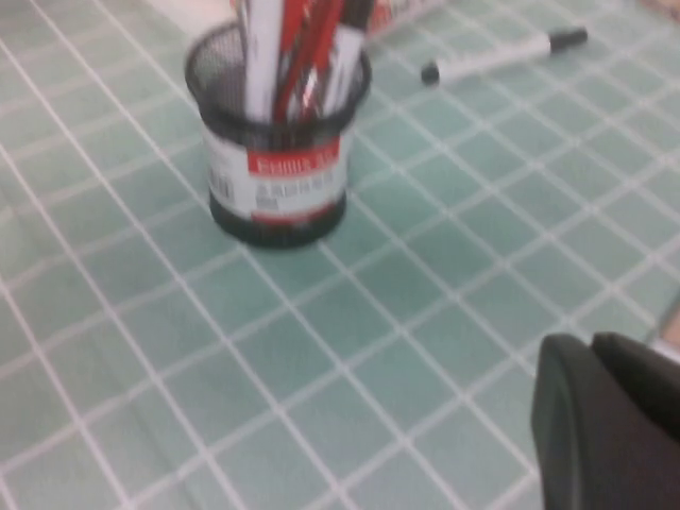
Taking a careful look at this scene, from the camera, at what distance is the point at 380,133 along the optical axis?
0.440 metres

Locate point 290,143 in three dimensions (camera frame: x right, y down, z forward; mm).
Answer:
(-20, -59, 318)

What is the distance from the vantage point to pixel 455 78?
0.475 meters

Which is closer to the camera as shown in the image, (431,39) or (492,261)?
(492,261)

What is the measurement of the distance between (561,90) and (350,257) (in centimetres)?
23.0

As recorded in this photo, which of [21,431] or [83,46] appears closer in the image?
[21,431]

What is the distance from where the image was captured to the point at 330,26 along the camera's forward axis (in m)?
0.293

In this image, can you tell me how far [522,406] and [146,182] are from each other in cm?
25.4

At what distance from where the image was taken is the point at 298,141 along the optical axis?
1.046 feet

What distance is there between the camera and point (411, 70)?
1.589ft

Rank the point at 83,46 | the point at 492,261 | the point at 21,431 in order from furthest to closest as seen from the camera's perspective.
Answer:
1. the point at 83,46
2. the point at 492,261
3. the point at 21,431

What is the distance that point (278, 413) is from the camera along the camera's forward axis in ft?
1.023

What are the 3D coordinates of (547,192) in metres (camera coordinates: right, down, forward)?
(0.139, -0.045, 0.415)

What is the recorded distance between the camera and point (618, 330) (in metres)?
0.354

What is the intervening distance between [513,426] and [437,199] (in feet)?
0.498

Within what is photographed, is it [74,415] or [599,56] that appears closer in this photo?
[74,415]

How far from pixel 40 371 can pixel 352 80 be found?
8.29 inches

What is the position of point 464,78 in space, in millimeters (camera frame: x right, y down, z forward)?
(99, -137, 481)

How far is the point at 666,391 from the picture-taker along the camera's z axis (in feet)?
0.296

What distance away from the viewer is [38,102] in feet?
1.433

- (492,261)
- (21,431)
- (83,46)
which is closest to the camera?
(21,431)

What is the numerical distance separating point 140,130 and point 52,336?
0.159 meters

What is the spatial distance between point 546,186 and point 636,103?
0.124 meters
